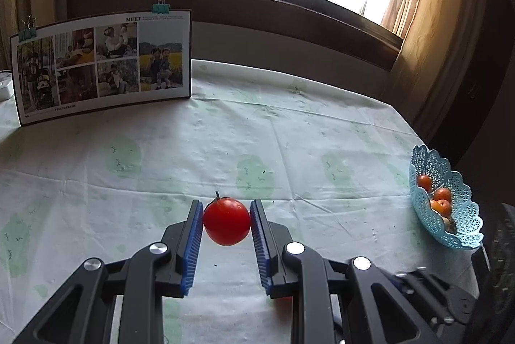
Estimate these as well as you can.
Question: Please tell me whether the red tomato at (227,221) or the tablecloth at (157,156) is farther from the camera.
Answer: tablecloth

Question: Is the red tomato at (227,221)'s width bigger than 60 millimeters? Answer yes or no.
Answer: No.

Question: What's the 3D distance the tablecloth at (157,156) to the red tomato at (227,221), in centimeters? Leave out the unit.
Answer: 15.7

